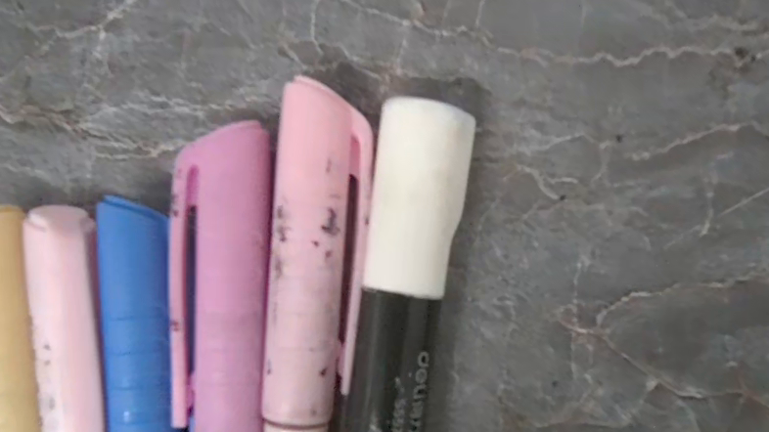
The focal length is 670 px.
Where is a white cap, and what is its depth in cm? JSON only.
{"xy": [419, 198], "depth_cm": 11.3}
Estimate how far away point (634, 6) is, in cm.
12.1
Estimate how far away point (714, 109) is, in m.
0.120
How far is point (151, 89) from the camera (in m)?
0.132
